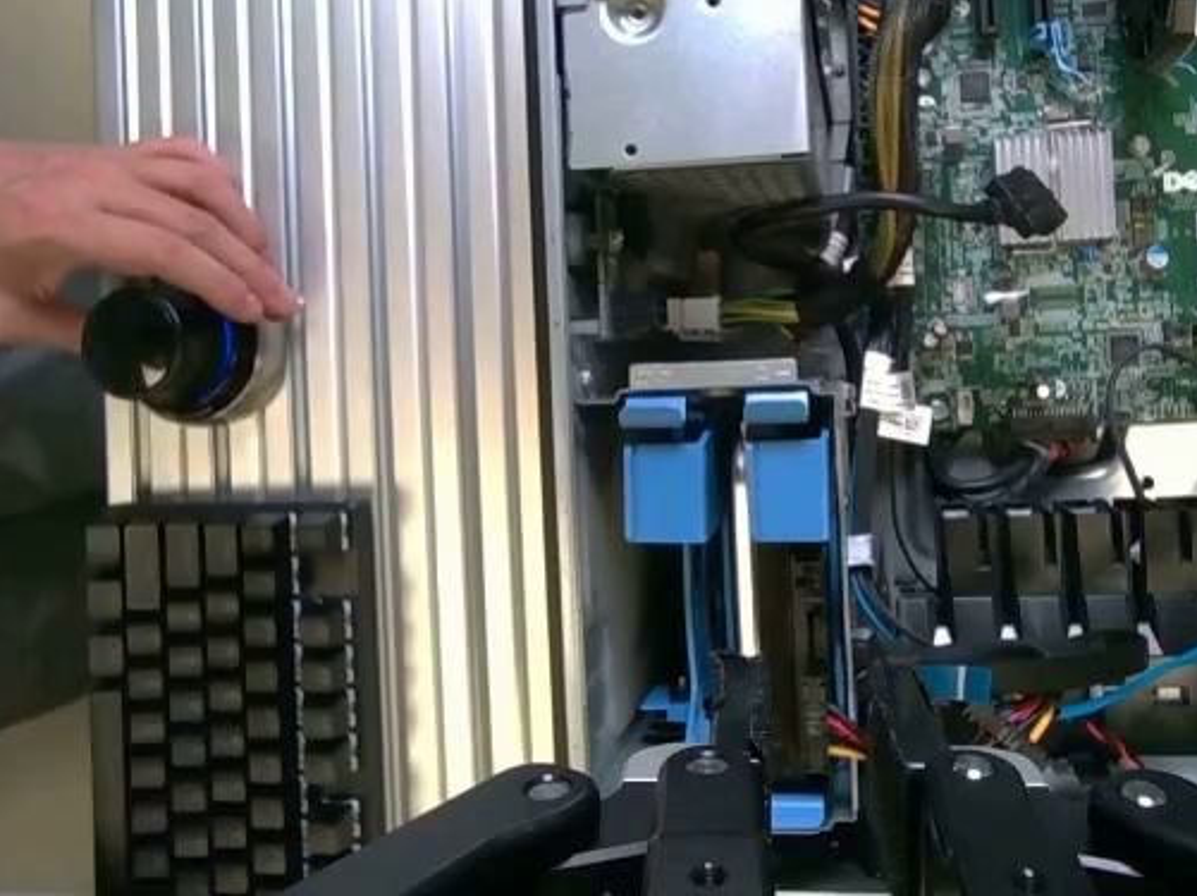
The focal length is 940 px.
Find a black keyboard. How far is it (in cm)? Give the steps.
Location: (235, 739)
Opposite edges: (90, 701), (377, 693)
Apparent size = √((377 - 90)² + (701 - 693)²) = 287 px
True size ≈ 12.5 cm
Depth = focal length · true size / apparent size = 940 · 12.5 / 287 = 40.9 cm
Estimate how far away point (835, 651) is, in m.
0.251
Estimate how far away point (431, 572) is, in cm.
42.7
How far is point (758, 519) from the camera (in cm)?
24.7
